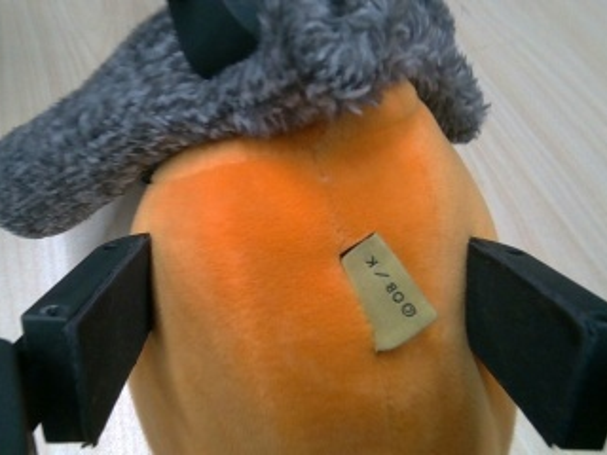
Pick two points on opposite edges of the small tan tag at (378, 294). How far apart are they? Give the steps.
Real size ≈ 1.3 cm
Opposite edges: (362, 306), (409, 273)
Apparent size = √((409 − 362)² + (306 − 273)²) = 57 px
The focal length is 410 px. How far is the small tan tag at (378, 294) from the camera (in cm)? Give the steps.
Depth = focal length × real size ÷ apparent size = 410 × 1.3 ÷ 57 = 9.4 cm
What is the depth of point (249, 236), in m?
0.092
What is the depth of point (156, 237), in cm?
8.4
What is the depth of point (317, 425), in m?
0.088
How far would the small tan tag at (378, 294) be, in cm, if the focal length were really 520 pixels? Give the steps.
Depth = focal length × real size ÷ apparent size = 520 × 1.3 ÷ 57 = 11.9 cm
